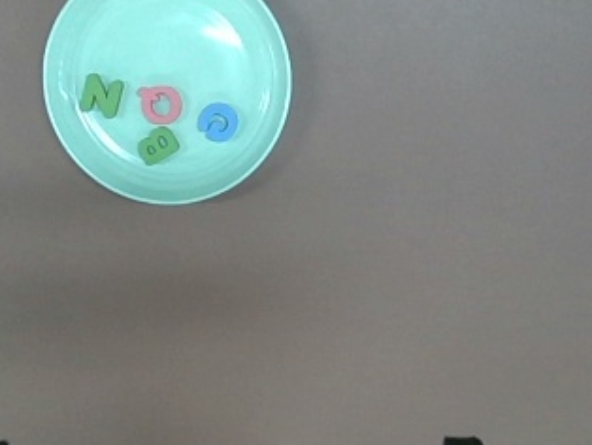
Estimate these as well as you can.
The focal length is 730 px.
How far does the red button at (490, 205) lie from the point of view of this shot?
This image doesn't seem to have a red button in it.

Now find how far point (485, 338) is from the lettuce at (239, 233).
The camera can't see the lettuce from here.

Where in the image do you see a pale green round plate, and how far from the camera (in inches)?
(164, 78), 23.4 in

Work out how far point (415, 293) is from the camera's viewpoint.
From where the picture was taken, point (415, 293) is about 25.1 in away.

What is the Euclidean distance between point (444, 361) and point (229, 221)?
The 3D distance between point (444, 361) and point (229, 221) comes to 8.9 in.

